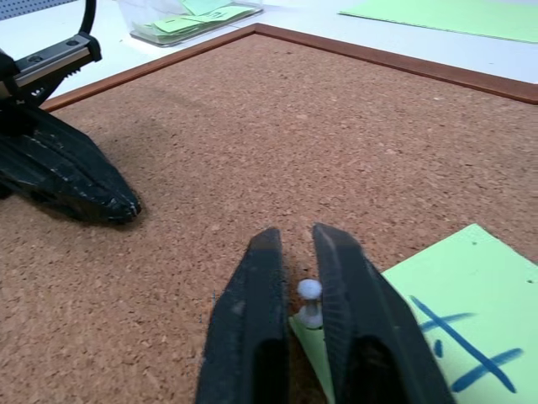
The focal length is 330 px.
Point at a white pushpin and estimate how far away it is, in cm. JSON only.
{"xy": [308, 289], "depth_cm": 9.6}
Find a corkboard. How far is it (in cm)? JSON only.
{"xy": [261, 132], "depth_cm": 17.4}
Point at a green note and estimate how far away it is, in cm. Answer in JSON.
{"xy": [496, 18], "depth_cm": 27.4}
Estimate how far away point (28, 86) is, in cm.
13.8
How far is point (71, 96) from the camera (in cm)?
23.2
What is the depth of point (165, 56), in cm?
26.4
